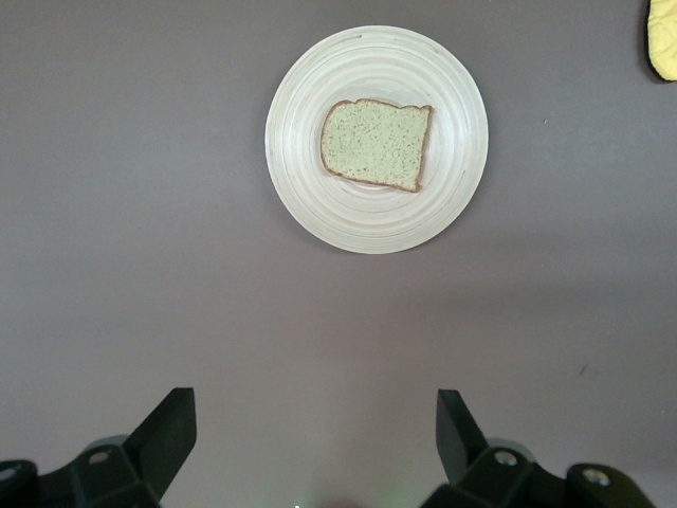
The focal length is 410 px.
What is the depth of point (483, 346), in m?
0.628
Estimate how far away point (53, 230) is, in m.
0.644
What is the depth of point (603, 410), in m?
0.631
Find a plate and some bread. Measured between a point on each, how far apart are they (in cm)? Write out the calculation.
Plate: at (307, 192), depth ≈ 59.0 cm
Bread: at (378, 143), depth ≈ 56.7 cm
Gap across the image ≈ 11.9 cm
Depth gap = 59.0 − 56.7 = 2.3 cm
Total distance = √(gap across the image² + depth gap²) = √(11.9² + 2.3²) = 12.1 cm
